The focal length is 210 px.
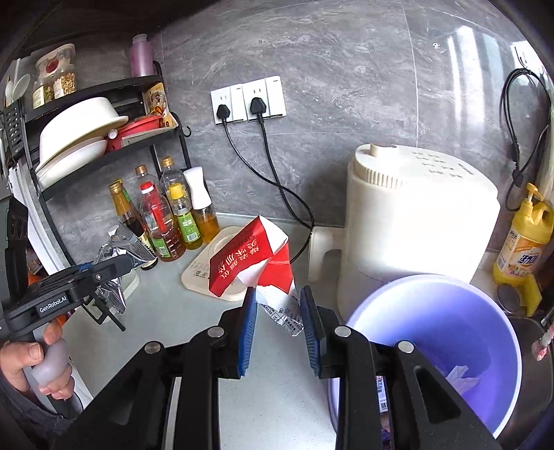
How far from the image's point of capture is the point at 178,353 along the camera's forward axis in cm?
6.4

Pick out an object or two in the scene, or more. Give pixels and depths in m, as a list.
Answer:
- cream appliance (416, 222): 0.165 m
- purple bin (433, 287): 0.168 m

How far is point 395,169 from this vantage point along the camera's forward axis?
0.179m

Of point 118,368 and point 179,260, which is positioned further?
point 179,260

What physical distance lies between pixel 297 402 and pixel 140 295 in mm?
412

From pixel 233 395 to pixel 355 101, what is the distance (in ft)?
1.685

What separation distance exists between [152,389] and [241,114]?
0.464 metres

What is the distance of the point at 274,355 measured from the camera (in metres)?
0.289

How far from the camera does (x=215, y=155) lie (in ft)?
1.611

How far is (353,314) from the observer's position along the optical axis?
6.22 inches

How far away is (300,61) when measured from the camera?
294mm

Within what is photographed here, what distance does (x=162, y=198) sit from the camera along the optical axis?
1.517 feet

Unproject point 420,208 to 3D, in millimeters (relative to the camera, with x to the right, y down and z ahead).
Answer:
(127, -26, 157)

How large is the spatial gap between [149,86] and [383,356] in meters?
0.677

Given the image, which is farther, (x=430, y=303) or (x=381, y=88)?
(x=381, y=88)

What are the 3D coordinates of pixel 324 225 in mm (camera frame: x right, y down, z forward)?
(109, -28, 484)

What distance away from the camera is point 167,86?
1.351 ft

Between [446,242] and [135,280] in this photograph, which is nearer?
[446,242]
